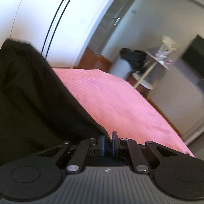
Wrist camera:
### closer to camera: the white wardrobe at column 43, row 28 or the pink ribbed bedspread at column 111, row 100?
the pink ribbed bedspread

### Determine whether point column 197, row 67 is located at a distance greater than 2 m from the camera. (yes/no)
no

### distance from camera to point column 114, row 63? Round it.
around 1.9 m

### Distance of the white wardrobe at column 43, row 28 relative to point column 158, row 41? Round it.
around 1.7 m

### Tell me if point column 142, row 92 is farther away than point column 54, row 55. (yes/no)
yes

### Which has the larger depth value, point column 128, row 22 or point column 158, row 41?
point column 128, row 22

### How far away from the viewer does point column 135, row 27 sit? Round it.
around 1.9 m

